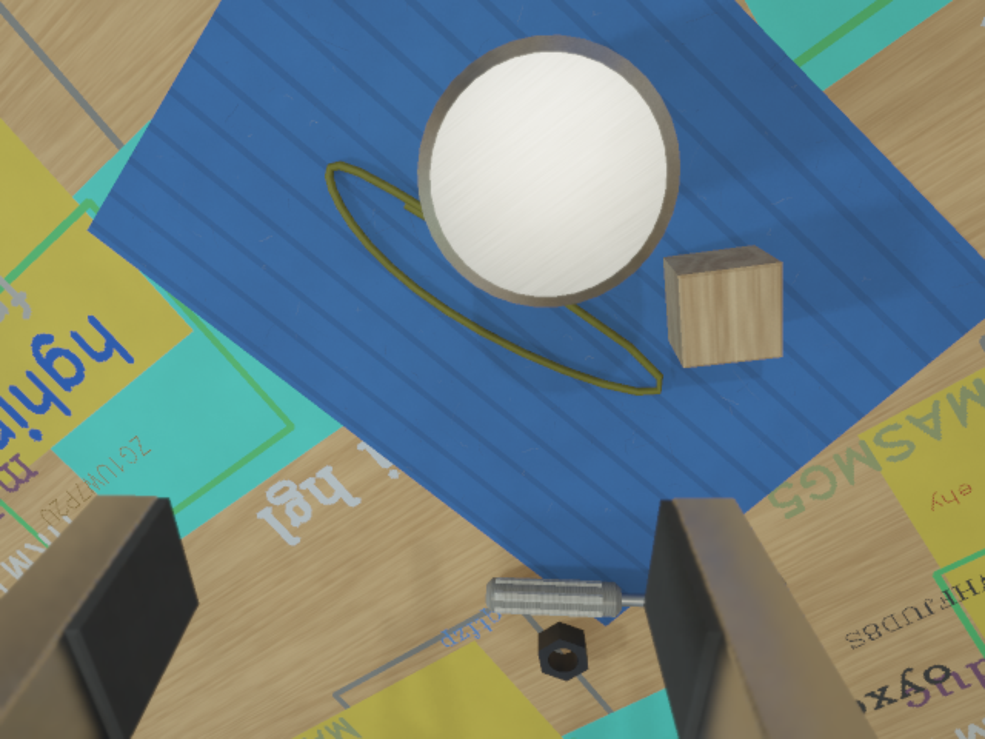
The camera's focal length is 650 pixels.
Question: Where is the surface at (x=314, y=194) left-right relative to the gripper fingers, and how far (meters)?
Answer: Left 0.068 m

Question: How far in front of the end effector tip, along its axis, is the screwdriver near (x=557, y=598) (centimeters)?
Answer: 17.1 cm

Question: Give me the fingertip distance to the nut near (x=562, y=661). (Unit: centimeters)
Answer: 30.7 cm

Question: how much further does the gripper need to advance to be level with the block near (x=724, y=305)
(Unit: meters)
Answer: 0.165 m

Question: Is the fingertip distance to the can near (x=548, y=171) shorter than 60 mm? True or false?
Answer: False

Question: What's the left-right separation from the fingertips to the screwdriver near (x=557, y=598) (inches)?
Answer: Right 1.7 in

